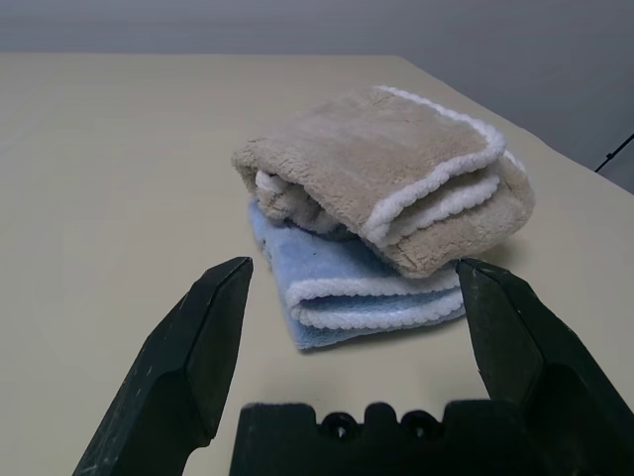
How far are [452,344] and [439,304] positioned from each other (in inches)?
0.87

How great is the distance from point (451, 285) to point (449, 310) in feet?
0.046

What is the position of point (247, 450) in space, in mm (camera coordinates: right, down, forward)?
(-10, 32, 60)

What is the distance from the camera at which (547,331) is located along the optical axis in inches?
3.21

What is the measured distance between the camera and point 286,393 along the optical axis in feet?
0.580

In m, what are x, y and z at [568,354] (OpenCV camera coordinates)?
(0.051, 0.022, 0.076)

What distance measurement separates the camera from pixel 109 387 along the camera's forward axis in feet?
0.568

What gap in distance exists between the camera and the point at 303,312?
19.4 centimetres

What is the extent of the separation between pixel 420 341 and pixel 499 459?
0.508 ft

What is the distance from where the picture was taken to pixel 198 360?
8.1cm

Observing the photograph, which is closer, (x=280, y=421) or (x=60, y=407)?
(x=280, y=421)

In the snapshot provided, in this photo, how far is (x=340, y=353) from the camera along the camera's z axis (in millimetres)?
198

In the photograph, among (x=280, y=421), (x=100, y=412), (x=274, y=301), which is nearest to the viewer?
(x=280, y=421)

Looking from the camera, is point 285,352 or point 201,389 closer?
point 201,389

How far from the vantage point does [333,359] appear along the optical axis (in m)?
0.195

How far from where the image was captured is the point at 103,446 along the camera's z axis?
0.206ft

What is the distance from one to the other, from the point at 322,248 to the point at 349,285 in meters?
0.033
